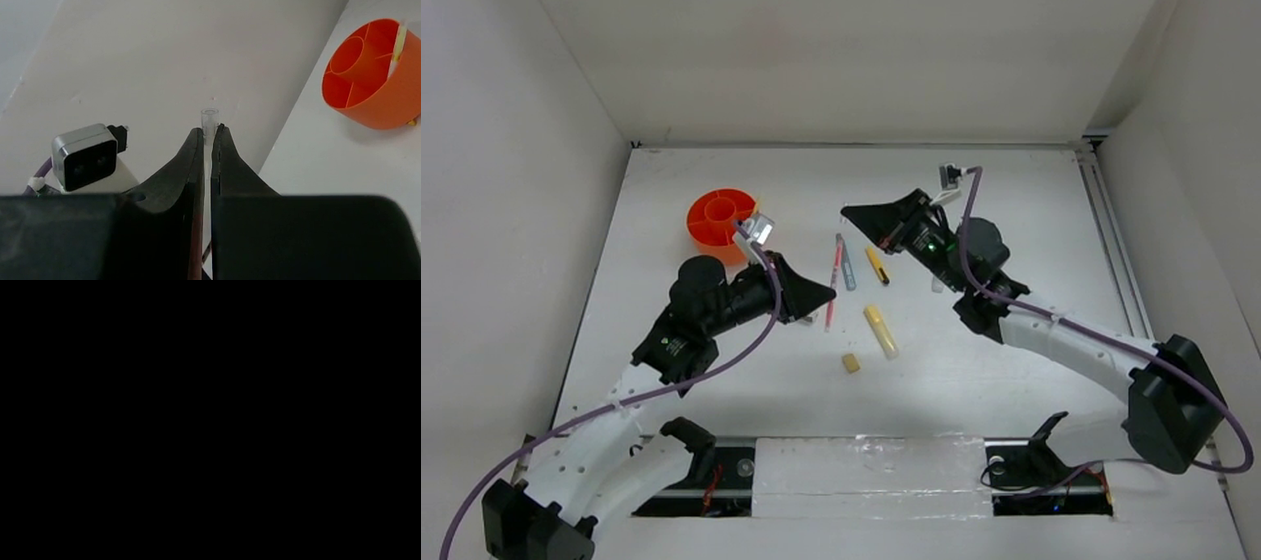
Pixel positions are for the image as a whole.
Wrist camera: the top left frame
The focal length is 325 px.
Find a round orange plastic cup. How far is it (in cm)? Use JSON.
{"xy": [395, 90], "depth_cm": 40.5}
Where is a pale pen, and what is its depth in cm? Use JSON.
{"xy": [400, 45], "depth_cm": 39.2}
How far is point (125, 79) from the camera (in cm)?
69.3
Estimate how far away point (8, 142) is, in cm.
65.5
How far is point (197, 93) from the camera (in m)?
0.732
